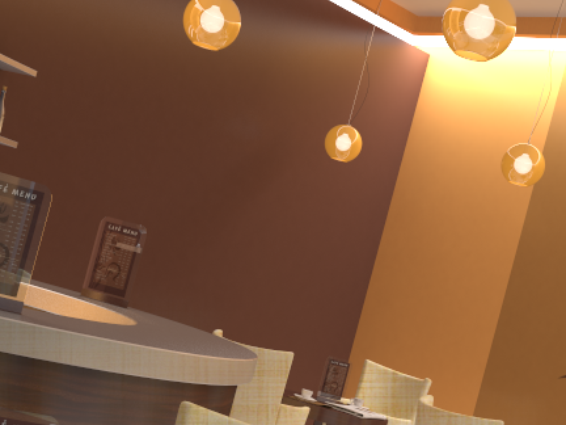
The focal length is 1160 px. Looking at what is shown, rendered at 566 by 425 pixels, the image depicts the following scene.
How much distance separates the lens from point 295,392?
27.8 ft

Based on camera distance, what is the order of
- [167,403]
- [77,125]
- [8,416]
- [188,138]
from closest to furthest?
[8,416]
[167,403]
[77,125]
[188,138]

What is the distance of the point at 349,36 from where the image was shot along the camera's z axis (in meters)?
9.96

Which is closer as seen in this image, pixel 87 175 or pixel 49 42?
pixel 49 42

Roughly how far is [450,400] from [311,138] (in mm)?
2478

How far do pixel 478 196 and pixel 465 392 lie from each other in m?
1.68

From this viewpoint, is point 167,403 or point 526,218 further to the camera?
point 526,218

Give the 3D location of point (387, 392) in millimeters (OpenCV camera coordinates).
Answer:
(836, 1445, 9233)

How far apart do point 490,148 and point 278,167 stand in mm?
1829

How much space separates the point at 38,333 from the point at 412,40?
7650 mm

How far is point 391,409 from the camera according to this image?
9.17 meters

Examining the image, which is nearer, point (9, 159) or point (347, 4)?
point (9, 159)

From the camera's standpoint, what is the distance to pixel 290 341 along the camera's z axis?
9.96 m

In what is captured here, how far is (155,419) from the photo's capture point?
12.8ft

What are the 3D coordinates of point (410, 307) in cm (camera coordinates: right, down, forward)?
(112, 83, 1008)

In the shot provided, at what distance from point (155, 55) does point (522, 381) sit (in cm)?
377

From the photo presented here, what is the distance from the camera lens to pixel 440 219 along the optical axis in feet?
33.1

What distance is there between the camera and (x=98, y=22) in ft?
26.0

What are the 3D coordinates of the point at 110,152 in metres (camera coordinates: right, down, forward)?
(-1.21, -0.41, 8.25)

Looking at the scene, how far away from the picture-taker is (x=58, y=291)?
221 inches

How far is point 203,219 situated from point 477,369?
2543 millimetres

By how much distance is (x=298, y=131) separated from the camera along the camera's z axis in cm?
970

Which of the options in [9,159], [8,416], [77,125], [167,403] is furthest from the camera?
[77,125]
